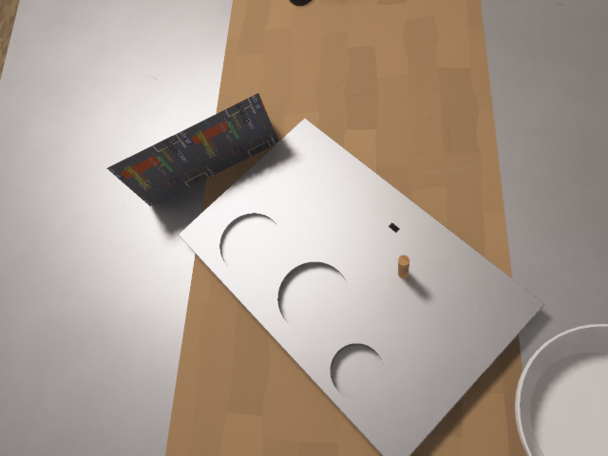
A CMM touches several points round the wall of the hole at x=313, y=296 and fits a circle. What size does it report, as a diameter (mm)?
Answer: 47 mm
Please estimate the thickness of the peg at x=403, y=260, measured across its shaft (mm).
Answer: 7 mm
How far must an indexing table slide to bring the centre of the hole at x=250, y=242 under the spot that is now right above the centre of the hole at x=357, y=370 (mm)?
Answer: 112 mm
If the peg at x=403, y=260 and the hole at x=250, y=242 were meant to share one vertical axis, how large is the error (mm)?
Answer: 106 mm
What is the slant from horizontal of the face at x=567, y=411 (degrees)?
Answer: 0°
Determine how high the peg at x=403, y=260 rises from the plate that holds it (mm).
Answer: 27 mm
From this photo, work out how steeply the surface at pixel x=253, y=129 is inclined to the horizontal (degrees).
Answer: 90°
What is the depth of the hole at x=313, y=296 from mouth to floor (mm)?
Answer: 6 mm
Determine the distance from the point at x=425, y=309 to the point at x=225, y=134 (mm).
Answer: 180 mm
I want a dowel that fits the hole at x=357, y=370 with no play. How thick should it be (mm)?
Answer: 33 mm
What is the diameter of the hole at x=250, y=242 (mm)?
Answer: 45 mm
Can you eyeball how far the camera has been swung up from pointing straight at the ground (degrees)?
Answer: 25°
